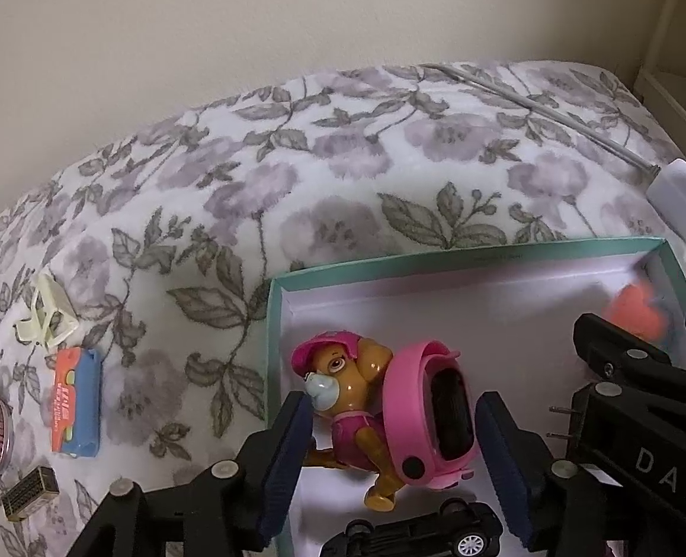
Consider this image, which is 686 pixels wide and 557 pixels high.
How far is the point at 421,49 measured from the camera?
32.2 cm

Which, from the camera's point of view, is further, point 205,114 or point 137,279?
point 205,114

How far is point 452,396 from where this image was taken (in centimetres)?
13.7

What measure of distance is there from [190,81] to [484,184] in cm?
31.4

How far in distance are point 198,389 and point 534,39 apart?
18.03 inches

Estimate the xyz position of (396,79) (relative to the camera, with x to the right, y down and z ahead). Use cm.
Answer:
(4.4, -18.8, 30.4)

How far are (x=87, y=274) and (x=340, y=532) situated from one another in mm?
263

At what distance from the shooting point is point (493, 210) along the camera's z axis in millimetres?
214

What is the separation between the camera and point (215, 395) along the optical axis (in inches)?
7.18

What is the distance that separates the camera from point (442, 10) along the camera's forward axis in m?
0.29

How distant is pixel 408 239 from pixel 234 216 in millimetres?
119

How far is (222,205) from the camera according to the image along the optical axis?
25.0 centimetres

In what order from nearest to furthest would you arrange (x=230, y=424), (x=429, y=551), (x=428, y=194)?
(x=429, y=551) < (x=230, y=424) < (x=428, y=194)

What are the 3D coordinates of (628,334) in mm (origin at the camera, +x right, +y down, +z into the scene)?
(98, 18, 97)

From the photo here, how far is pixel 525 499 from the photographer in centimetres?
5.8

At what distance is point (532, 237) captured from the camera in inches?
7.92

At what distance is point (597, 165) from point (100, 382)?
393mm

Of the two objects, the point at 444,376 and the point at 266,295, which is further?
the point at 266,295

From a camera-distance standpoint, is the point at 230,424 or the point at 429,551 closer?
the point at 429,551

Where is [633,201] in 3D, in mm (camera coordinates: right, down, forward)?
(212, -63, 204)

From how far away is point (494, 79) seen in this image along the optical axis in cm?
29.5

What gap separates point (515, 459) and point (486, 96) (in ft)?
1.00

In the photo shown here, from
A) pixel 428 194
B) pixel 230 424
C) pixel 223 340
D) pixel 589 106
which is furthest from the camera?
pixel 589 106
